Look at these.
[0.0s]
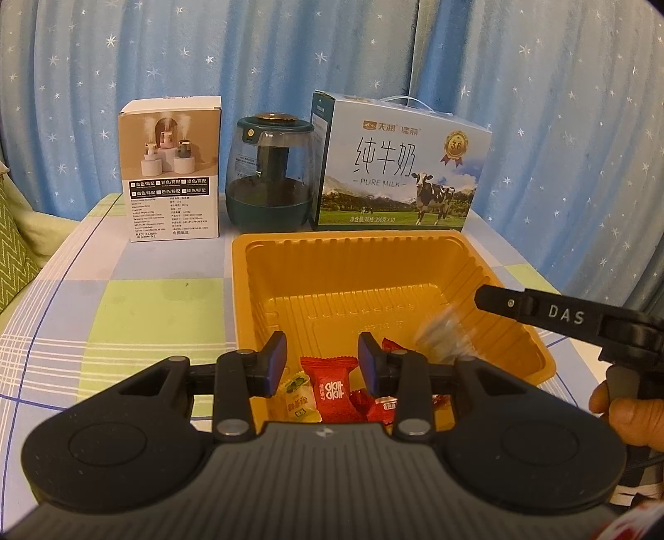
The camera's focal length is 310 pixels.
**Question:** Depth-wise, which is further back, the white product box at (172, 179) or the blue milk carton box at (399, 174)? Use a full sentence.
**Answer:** Of the two, the white product box at (172, 179) and the blue milk carton box at (399, 174), the farther is the blue milk carton box.

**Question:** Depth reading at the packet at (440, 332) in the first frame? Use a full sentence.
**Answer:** In camera coordinates, the packet at (440, 332) in the first frame has a depth of 0.298 m.

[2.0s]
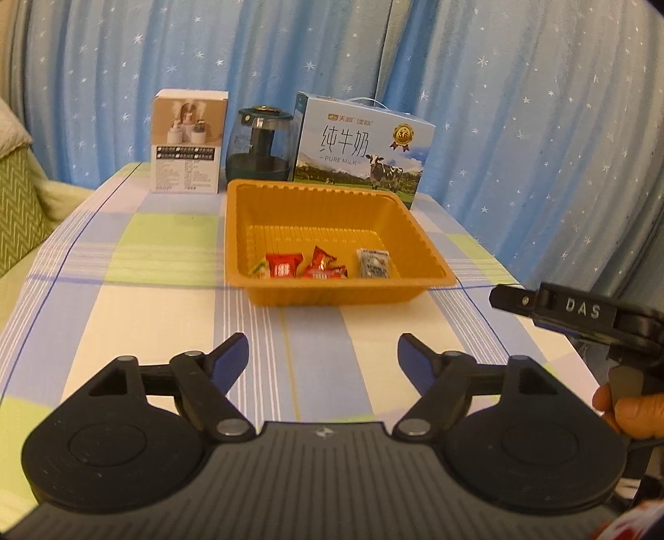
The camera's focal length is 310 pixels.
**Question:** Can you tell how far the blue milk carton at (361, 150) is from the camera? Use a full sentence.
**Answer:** Seen from the camera, the blue milk carton at (361, 150) lies at a depth of 0.573 m.

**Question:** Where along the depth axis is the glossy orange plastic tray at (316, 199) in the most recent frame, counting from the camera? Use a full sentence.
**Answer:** The distance between the camera and the glossy orange plastic tray at (316, 199) in the most recent frame comes out to 0.468 m.

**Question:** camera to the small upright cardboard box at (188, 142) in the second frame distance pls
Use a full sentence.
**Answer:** From the lens, the small upright cardboard box at (188, 142) in the second frame is about 0.482 m away.

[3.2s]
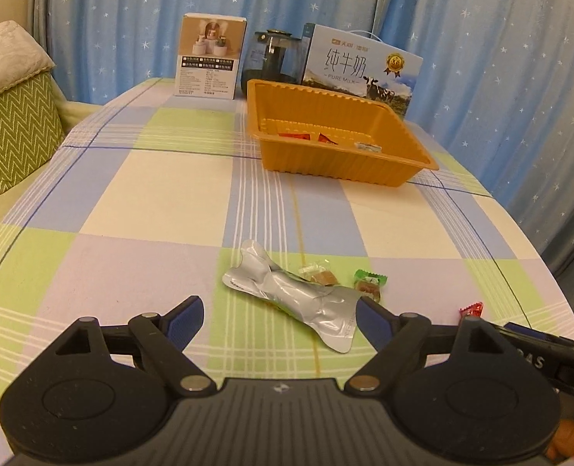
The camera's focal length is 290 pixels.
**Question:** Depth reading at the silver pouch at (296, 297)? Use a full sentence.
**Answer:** From the lens, the silver pouch at (296, 297) is about 0.212 m away.

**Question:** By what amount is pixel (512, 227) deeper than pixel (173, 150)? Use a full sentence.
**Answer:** Pixel (512, 227) sits deeper in the scene than pixel (173, 150), by 0.059 m.

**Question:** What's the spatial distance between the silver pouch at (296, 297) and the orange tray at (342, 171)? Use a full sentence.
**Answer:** The direct distance between the silver pouch at (296, 297) and the orange tray at (342, 171) works out to 0.230 m.

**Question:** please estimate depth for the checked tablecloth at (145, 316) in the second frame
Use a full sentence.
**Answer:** The estimated depth of the checked tablecloth at (145, 316) in the second frame from the camera is 0.292 m.

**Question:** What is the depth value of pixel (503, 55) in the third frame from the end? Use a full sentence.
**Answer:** Pixel (503, 55) in the third frame from the end has a depth from the camera of 0.487 m.

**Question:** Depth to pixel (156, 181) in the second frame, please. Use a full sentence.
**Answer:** Looking through the camera, pixel (156, 181) in the second frame is about 0.504 m away.

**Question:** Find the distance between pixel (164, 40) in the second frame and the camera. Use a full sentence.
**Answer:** Pixel (164, 40) in the second frame has a depth from the camera of 0.641 m.

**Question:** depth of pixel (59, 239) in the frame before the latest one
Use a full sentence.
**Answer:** The estimated depth of pixel (59, 239) in the frame before the latest one from the camera is 0.341 m.

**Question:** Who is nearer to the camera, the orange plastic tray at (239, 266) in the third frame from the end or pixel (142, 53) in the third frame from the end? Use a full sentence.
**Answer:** Weighing the orange plastic tray at (239, 266) in the third frame from the end against pixel (142, 53) in the third frame from the end for camera distance, the nearer is the orange plastic tray at (239, 266) in the third frame from the end.

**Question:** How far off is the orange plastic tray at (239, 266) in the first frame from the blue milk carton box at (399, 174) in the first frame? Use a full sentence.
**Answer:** The blue milk carton box at (399, 174) in the first frame and the orange plastic tray at (239, 266) in the first frame are 0.281 m apart.

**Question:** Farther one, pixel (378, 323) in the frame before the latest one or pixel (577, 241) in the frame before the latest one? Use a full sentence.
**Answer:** Ranking pixel (378, 323) in the frame before the latest one and pixel (577, 241) in the frame before the latest one by depth, the farther comes out as pixel (577, 241) in the frame before the latest one.

